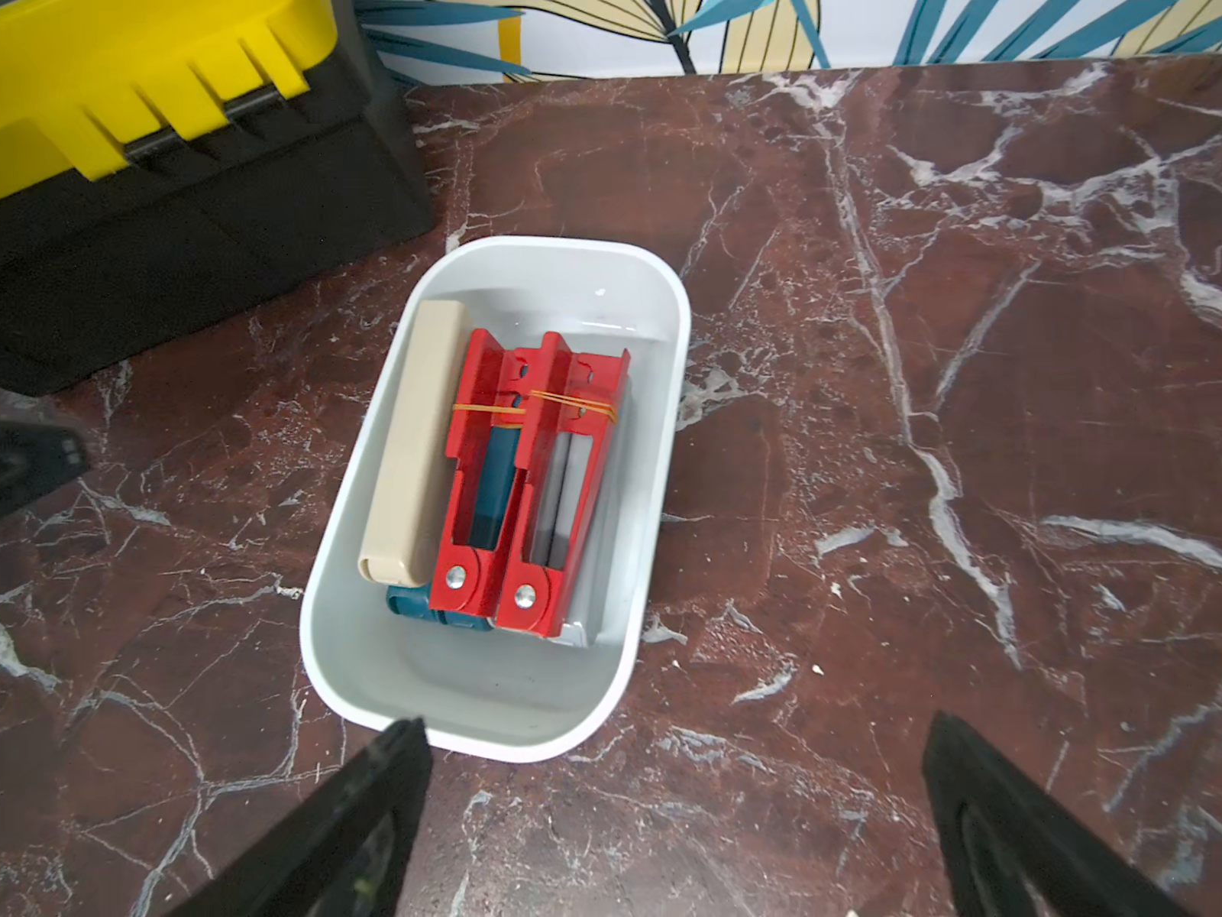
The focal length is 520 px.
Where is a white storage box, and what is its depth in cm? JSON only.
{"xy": [509, 695], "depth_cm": 27.7}
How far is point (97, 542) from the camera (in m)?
0.347
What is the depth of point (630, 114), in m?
0.409
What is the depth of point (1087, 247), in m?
0.327
